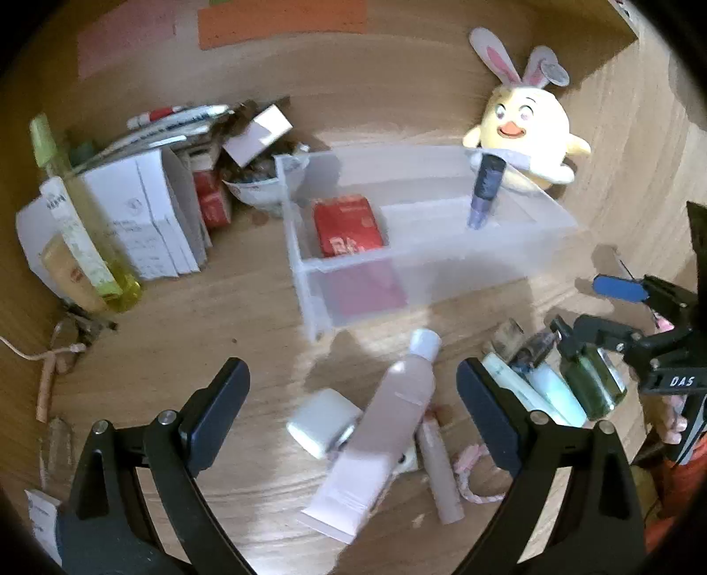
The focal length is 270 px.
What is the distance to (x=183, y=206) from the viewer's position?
0.20 metres

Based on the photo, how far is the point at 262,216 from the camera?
30.2cm

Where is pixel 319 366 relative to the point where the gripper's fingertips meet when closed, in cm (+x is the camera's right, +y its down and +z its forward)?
(-2.4, 2.2, 5.5)

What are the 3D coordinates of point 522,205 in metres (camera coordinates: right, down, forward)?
(0.193, -0.092, 0.257)

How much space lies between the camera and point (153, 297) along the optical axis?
222 millimetres

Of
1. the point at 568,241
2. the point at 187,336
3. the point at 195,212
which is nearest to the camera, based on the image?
the point at 187,336

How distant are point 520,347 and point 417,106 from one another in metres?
0.36

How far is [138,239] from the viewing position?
7.64 inches

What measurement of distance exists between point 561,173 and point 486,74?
0.21 meters

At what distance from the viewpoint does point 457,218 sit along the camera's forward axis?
0.30 m

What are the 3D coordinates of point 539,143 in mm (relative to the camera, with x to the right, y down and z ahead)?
(257, -197, 272)

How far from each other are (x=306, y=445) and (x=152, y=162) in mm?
221

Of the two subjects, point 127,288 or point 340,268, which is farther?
point 127,288

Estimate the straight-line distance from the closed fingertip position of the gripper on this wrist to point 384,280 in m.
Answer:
0.06

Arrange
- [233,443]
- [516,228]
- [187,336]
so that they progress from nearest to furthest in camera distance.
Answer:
[233,443], [516,228], [187,336]

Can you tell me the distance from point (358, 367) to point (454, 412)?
7.5 cm

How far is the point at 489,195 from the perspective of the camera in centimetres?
23.9

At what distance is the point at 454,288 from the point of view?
0.690 ft

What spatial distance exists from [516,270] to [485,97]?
0.34m

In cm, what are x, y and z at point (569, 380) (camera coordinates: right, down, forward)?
(16.8, 7.3, 15.2)

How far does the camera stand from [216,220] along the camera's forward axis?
0.867 ft

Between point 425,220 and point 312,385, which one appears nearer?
point 312,385

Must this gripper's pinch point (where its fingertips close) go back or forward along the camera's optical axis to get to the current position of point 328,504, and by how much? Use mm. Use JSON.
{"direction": "back", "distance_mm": 32}

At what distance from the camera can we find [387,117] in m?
0.34

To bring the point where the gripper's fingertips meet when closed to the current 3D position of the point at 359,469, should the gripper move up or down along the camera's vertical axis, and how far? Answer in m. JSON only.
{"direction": "down", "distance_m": 0.058}

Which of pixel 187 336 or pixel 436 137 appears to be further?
pixel 436 137
